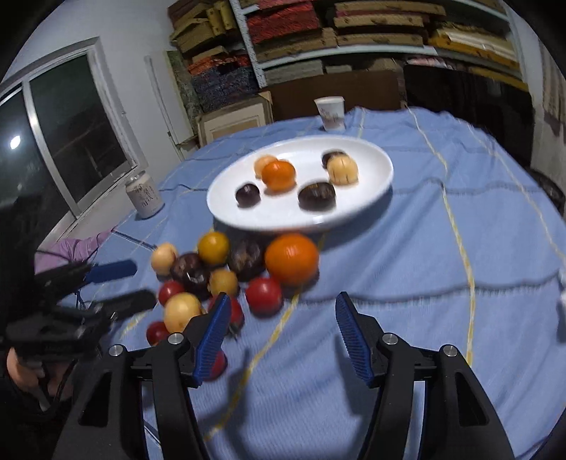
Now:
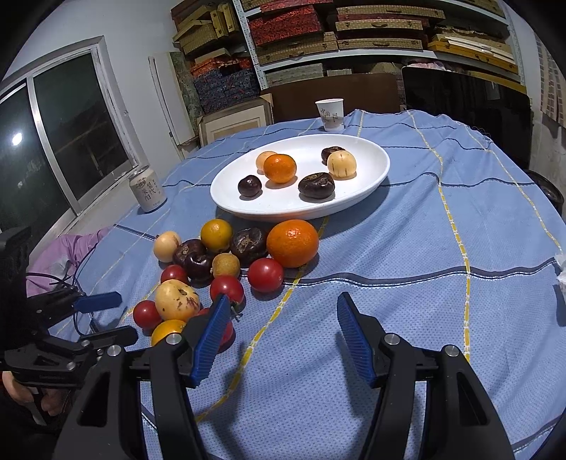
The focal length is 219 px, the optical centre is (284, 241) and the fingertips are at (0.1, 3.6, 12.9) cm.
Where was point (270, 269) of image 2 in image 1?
[269, 287]
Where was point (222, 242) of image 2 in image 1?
[219, 257]
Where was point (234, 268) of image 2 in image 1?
[232, 286]
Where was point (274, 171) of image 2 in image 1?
[273, 178]
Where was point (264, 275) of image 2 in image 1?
[262, 294]
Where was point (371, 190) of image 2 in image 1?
[373, 200]
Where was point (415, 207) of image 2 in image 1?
[419, 217]
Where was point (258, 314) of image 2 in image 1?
[258, 335]
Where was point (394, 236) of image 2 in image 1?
[397, 251]
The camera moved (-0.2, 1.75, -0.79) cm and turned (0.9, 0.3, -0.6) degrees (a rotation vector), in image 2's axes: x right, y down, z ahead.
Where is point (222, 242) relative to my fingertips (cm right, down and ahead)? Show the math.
Match in image 1: (219, 257)
Lens distortion: small
With the camera's turn undone = (219, 257) rotated by (-0.9, -0.3, 0.6) degrees = (217, 260)
Parallax in y = 260 − 242 = 18 px
Pixels from centre = 260 − 241 = 19 px
Depth = (focal length × move down − pixels from centre × move ahead) ÷ parallax = (219 × 1.75 − 19 × (-0.79)) ÷ 18 = (383.25 − (-15.01)) ÷ 18 = 398.26 ÷ 18 = 22.1 cm
Right of the camera ≈ -6.5 cm
Down from the camera ≈ 0.2 cm
From the fingertips = (right, down, depth) − fingertips = (-6.5, 0.2, 22.1) − (0.1, 3.6, 12.9) = (-6.6, -3.4, 9.2) cm
Would the fingertips close on that exact spot? no
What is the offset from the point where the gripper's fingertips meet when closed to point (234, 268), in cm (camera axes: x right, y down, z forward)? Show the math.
Match in image 1: (232, 286)
Lens distortion: small
With the camera's turn undone = (232, 286) rotated by (-0.9, -0.3, 0.6) degrees = (230, 289)
Parallax in y = 289 − 268 = 21 px
Pixels from centre = 289 − 241 = 48 px
Depth = (focal length × move down − pixels from centre × move ahead) ÷ parallax = (219 × 1.75 − 48 × (-0.79)) ÷ 21 = (383.25 − (-37.92)) ÷ 21 = 421.17 ÷ 21 = 20.1 cm
Right of the camera ≈ -4.7 cm
Down from the camera ≈ 2.6 cm
From the fingertips = (right, down, depth) − fingertips = (-4.7, 2.6, 20.1) − (0.1, 3.6, 12.9) = (-4.8, -1.0, 7.2) cm
Would the fingertips close on that exact spot? no
